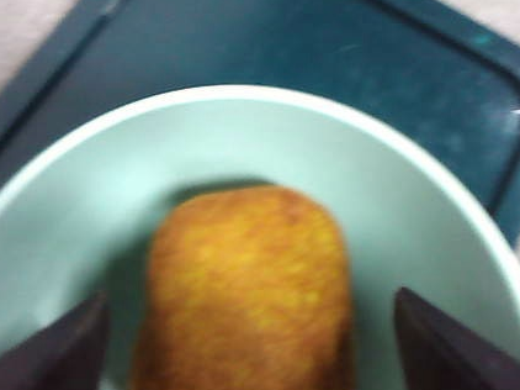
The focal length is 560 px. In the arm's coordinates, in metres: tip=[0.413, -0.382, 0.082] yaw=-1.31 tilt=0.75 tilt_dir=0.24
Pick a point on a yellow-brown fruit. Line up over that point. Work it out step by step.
Yellow-brown fruit: at (247, 344)
Spot straight below the gripper: (257, 306)
Offset right in the image ≈ -0.003 m
Offset up in the image ≈ -0.007 m
Image right, in the arm's axes = (cos(yaw), sin(yaw)) = (cos(-1.31), sin(-1.31)) = (0.258, -0.966)
Image up, in the arm's axes = (-sin(yaw), cos(yaw)) = (0.966, 0.258)
Move = offset right * image right + offset up * image up = -0.003 * (0.258, -0.966) + (-0.007) * (0.966, 0.258) = (-0.008, 0.001) m
Target = tip + move = (0.413, -0.382) + (-0.008, 0.001) = (0.405, -0.381) m
Distance to move = sqrt((-0.008)^2 + 0.001^2) = 0.008 m
Lined up before moving (within 0.02 m)? 0.008 < 0.02, so yes
